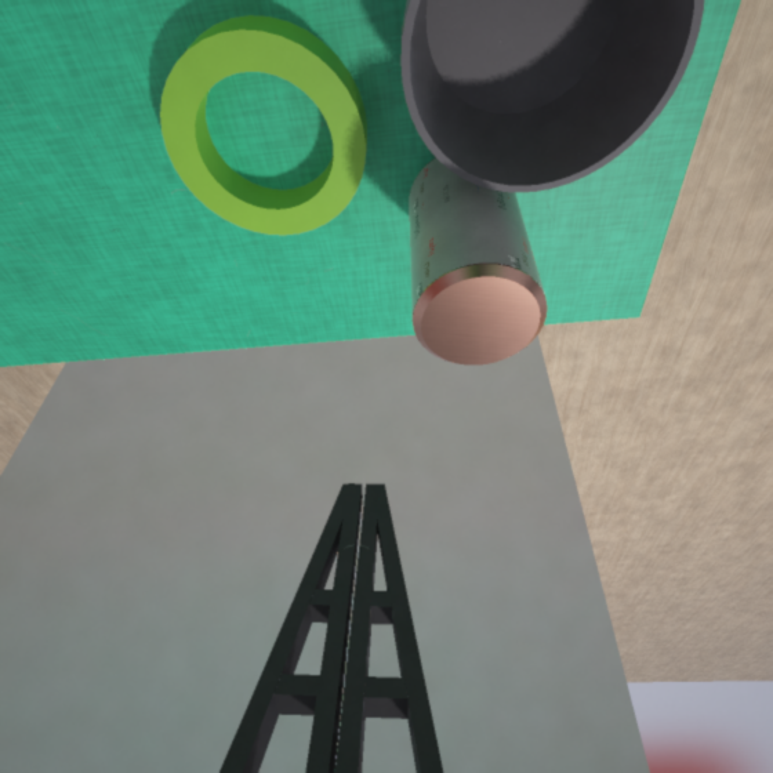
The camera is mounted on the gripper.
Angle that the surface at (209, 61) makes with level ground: 0 degrees
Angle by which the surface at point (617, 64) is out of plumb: 14 degrees
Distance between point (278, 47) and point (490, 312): 16.5 cm
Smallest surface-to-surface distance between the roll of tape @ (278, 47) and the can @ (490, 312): 3.3 cm
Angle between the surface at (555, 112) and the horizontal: 73 degrees
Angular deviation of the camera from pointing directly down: 49 degrees
